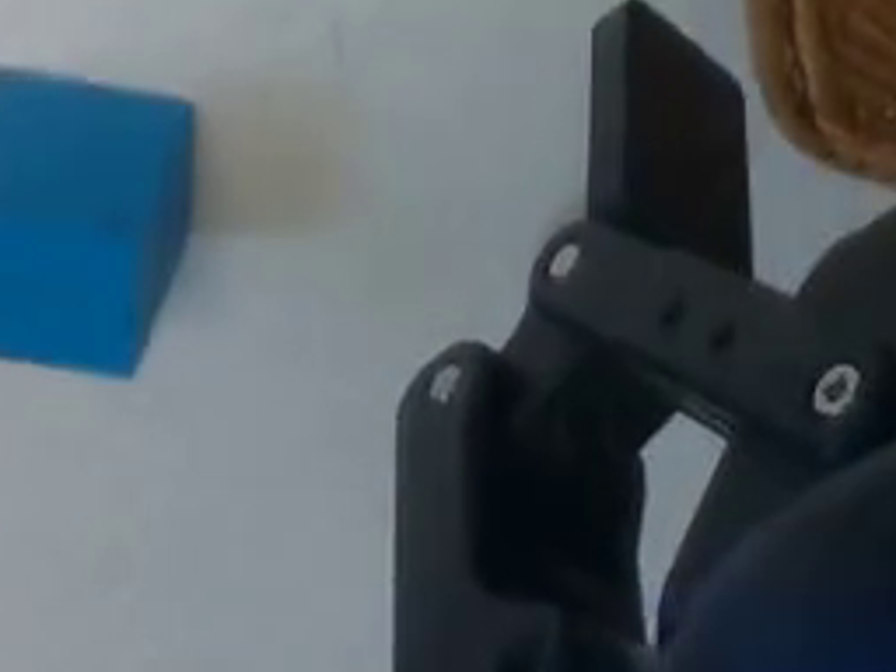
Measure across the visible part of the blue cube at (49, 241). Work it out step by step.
Real size ≈ 6.6 cm
Endpoints: (28, 359), (79, 83)
Size in the image = √((79 − 28)² + (359 − 83)²) = 281 px
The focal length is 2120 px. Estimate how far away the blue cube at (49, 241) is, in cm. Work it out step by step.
Distance = focal length × real size ÷ size in the image = 2120 × 6.6 ÷ 281 = 49.8 cm
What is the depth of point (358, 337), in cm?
57.0
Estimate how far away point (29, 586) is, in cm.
65.7
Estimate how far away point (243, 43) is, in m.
0.50
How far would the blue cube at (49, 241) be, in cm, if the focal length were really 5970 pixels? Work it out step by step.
Distance = focal length × real size ÷ size in the image = 5970 × 6.6 ÷ 281 = 140.2 cm
